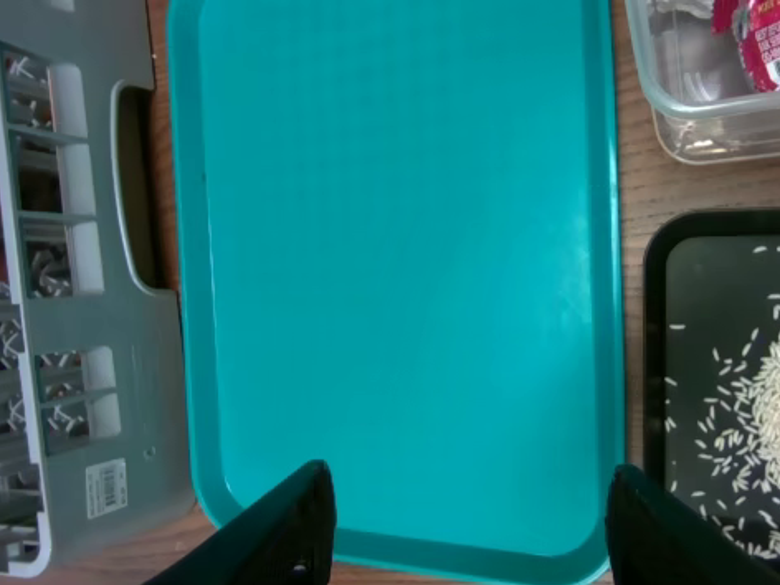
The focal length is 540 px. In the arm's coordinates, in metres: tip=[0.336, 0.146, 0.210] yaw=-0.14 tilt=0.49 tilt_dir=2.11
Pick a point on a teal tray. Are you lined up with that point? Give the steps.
Teal tray: pixel (394, 131)
Spot straight below the gripper: (593, 339)
Offset right in the picture ≈ -0.125 m
Offset up in the picture ≈ 0.124 m
Picture right, in the arm's axes = (cos(yaw), sin(yaw)) = (cos(-0.14), sin(-0.14)) = (0.990, -0.140)
Picture up, in the arm's axes = (-sin(yaw), cos(yaw)) = (0.140, 0.990)
Move = offset right · picture right + offset up · picture up = -0.125 · (0.990, -0.140) + 0.124 · (0.140, 0.990) = (-0.106, 0.140) m
Goal = tip + move = (0.336, 0.146) + (-0.106, 0.140) = (0.230, 0.286) m
Length of the move = √((-0.106)² + 0.140²) = 0.176 m
Lined up (within 0.02 m)? 0.176 ≥ 0.02, so no
